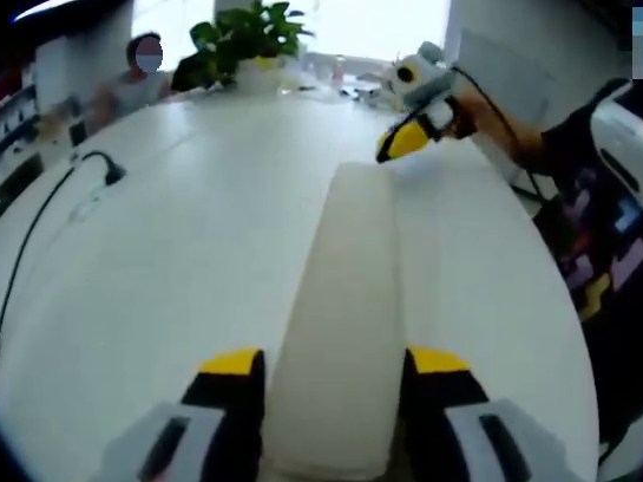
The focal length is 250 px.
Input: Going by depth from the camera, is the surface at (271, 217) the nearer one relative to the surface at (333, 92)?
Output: yes
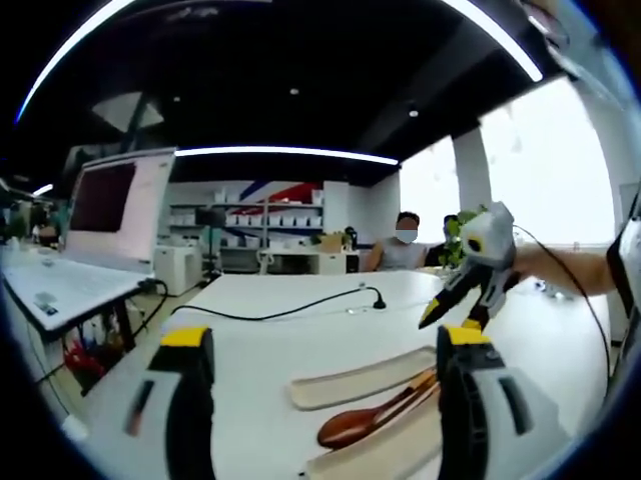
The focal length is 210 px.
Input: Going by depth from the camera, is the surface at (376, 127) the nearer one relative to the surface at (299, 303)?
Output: no
